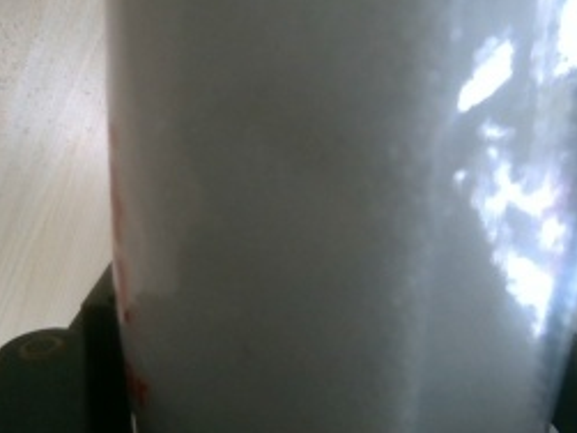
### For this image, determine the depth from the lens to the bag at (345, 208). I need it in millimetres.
It's about 52 mm away.

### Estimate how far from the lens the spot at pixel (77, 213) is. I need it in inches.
It's about 11.9 in away.

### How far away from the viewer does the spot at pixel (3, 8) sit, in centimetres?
It's about 18.6 cm away.

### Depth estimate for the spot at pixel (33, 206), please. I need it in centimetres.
It's about 25.1 cm away.

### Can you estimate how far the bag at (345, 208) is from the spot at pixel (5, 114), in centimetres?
20.5 cm

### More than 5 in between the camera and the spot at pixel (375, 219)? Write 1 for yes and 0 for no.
0

